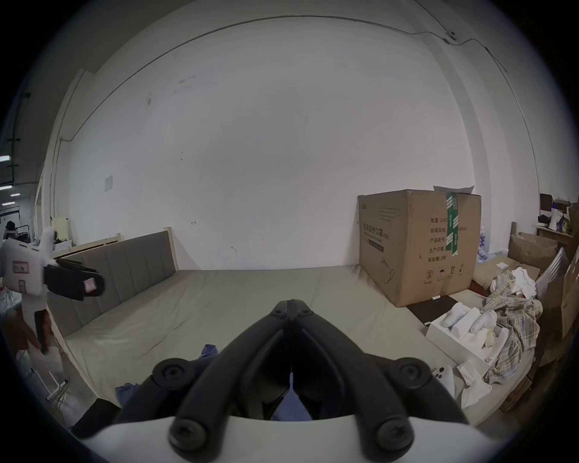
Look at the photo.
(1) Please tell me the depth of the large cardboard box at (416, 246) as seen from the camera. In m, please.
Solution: 0.558m
